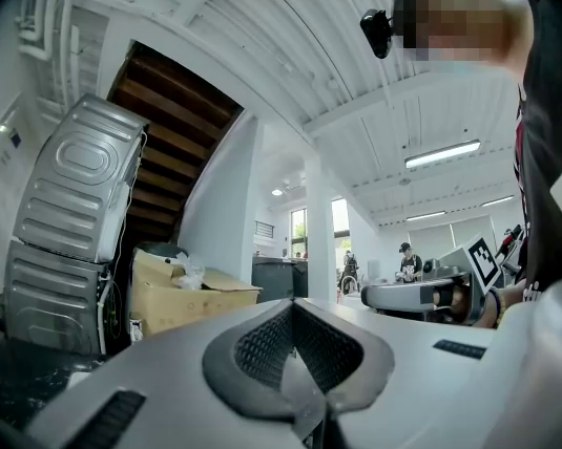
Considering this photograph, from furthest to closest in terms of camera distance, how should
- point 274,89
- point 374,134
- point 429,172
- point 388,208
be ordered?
point 388,208 → point 429,172 → point 374,134 → point 274,89

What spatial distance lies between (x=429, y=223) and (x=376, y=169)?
327.3cm

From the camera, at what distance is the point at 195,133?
1503mm

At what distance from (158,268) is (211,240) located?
607mm

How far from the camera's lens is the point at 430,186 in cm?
292.1

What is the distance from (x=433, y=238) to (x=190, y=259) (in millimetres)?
6375

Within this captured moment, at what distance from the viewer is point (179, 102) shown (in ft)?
3.953

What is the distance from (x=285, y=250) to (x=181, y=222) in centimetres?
229.8

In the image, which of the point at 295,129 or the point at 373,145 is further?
the point at 373,145

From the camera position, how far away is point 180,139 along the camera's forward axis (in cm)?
146.9

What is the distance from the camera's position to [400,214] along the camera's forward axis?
4.107 m

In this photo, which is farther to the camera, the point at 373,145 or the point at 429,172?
the point at 429,172

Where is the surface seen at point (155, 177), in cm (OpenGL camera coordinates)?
(-153.2, 56.9, -162.8)

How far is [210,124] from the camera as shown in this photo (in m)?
1.520

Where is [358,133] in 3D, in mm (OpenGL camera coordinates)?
(1086, 1289, -1913)

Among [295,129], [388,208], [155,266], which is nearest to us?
[155,266]

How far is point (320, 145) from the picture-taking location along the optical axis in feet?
6.871

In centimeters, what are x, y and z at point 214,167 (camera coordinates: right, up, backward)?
(-88.5, 76.2, -197.0)

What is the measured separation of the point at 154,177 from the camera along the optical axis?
1.617 m

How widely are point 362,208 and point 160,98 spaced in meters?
4.498

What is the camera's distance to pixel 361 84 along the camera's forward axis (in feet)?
4.057

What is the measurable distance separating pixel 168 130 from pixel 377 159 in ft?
10.107
